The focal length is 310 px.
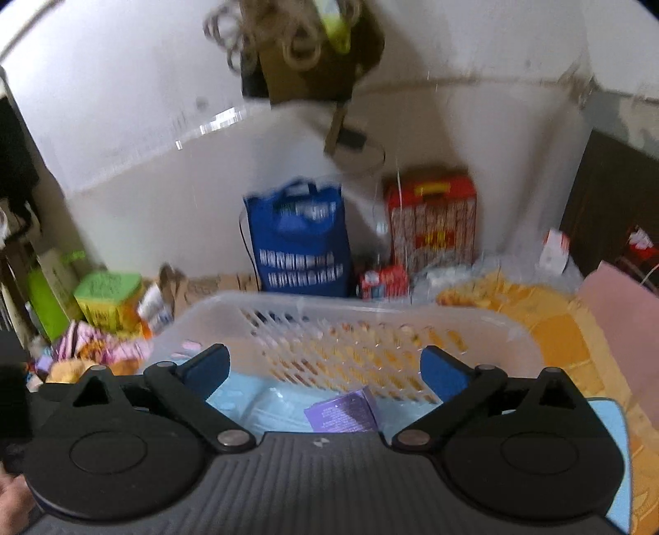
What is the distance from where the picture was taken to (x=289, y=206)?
0.768 meters

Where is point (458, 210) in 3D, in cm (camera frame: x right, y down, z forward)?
(37.4, -19.0, 80.3)

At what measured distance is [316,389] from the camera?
29.9 cm

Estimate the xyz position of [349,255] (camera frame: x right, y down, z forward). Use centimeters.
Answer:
(6.2, -5.9, 81.8)

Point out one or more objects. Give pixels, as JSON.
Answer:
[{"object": "basket", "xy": [329, 302]}]

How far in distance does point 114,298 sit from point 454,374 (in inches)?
40.94

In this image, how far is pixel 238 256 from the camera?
3.084ft

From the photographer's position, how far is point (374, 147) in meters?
0.753

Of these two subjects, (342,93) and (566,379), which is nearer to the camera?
(566,379)

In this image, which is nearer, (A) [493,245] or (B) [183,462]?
(B) [183,462]

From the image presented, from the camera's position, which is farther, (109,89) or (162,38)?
(109,89)

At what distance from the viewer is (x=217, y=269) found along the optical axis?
0.967m

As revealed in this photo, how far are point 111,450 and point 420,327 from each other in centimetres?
20.0

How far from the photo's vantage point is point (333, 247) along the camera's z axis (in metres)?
0.757

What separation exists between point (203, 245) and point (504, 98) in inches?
39.62

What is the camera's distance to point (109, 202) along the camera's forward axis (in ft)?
2.613

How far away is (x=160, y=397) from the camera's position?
0.228 feet

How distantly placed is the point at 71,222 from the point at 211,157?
63.5cm
